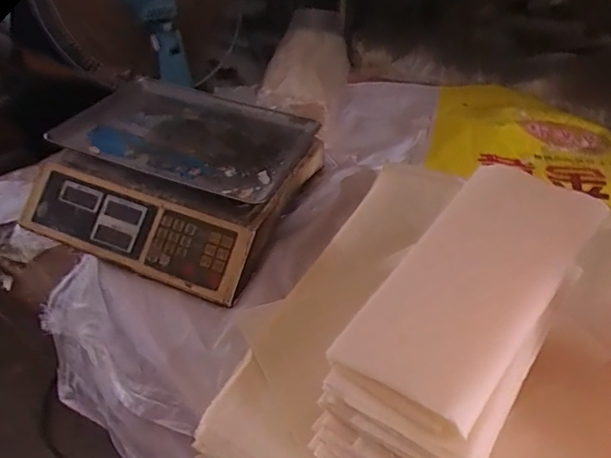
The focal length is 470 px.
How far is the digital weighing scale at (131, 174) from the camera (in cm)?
70.5
